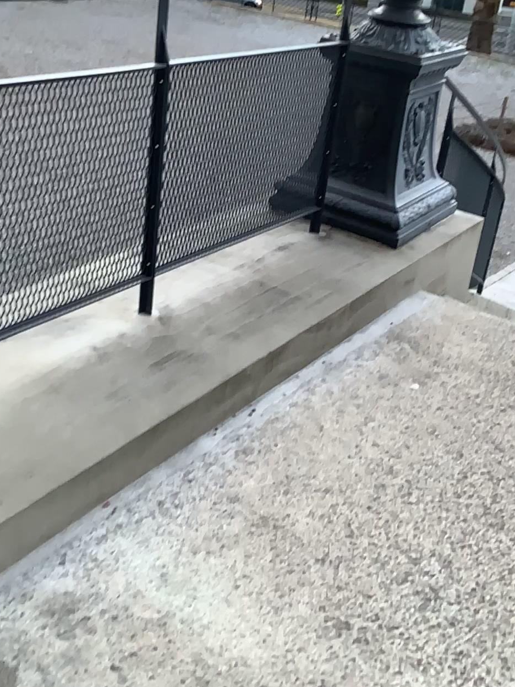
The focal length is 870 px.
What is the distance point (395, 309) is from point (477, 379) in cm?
54

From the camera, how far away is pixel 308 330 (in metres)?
2.95

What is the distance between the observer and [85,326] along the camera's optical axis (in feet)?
8.78

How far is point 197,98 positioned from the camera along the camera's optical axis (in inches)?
106

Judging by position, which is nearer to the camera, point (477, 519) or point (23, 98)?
point (23, 98)

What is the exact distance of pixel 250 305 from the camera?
2.98m

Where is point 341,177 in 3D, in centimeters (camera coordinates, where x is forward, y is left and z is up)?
(360, -35, 69)

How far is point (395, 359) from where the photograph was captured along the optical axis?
3101 mm

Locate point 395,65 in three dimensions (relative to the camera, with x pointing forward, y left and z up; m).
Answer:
(3.49, -0.56, 1.13)

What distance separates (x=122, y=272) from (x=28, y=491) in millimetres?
887

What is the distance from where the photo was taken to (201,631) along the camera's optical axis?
6.20ft

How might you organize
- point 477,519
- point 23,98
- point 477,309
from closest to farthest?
point 23,98
point 477,519
point 477,309

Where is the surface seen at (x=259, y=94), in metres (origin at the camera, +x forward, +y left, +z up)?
(2.98, -0.01, 0.86)

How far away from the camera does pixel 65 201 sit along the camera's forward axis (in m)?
2.36

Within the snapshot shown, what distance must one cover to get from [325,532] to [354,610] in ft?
0.86

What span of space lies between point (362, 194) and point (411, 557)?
70.5 inches

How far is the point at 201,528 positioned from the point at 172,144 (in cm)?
117

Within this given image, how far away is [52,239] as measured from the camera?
7.76 ft

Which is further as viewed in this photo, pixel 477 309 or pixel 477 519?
pixel 477 309

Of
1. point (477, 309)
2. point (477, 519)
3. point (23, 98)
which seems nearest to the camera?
point (23, 98)

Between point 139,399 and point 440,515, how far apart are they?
2.79ft

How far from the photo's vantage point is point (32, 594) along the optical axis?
75.7 inches
